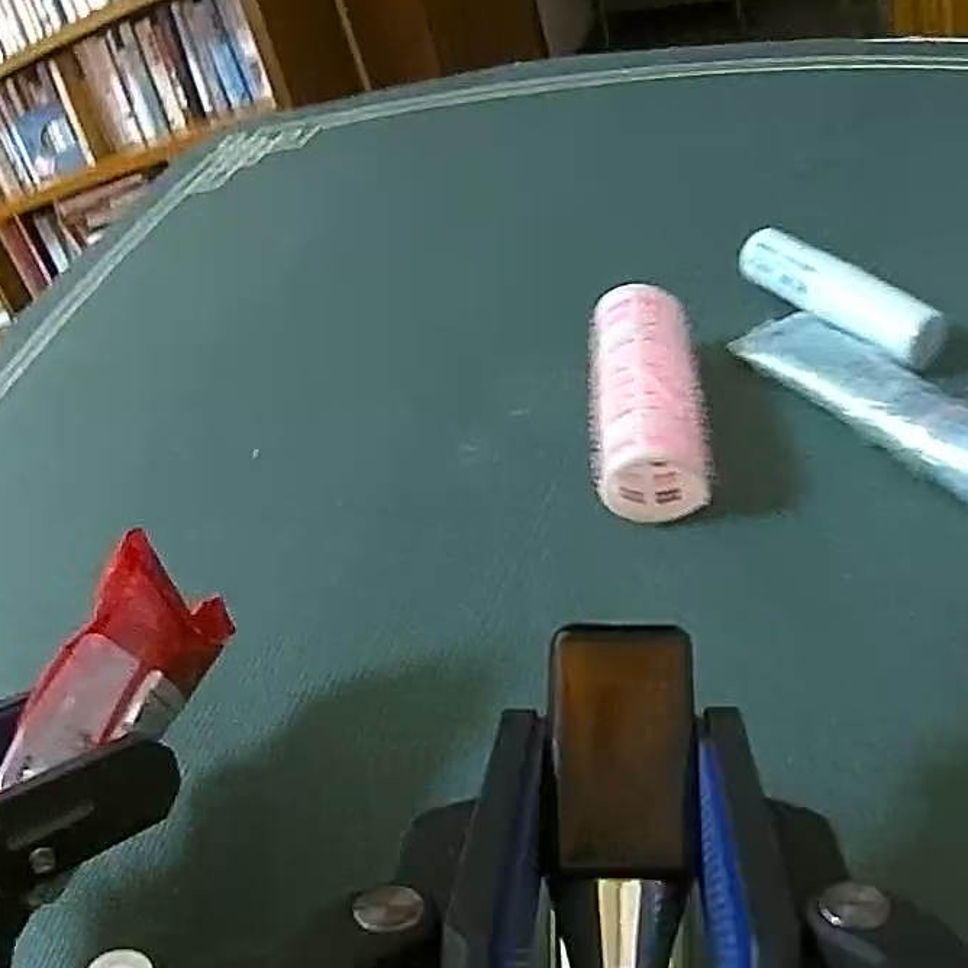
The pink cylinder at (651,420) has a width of 2.9 cm.
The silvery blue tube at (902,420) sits 21.0 cm from the camera.
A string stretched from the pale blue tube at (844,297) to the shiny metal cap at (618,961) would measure 19.5 cm.
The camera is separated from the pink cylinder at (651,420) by 21.1 cm.
